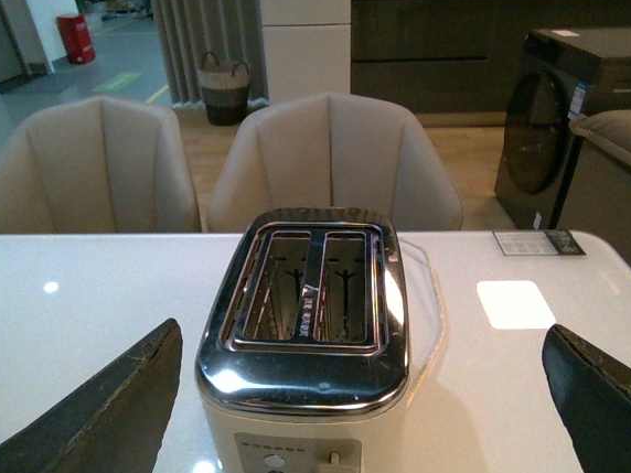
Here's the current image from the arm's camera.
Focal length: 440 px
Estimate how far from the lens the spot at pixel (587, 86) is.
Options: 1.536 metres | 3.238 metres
1.536 metres
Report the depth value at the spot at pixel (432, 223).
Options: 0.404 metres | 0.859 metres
0.859 metres
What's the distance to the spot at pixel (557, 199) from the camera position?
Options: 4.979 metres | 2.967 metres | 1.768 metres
1.768 metres
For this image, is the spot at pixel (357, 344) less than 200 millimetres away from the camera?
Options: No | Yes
No
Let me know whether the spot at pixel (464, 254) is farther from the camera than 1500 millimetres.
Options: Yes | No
No
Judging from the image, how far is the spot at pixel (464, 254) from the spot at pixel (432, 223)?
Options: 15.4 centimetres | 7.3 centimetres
15.4 centimetres
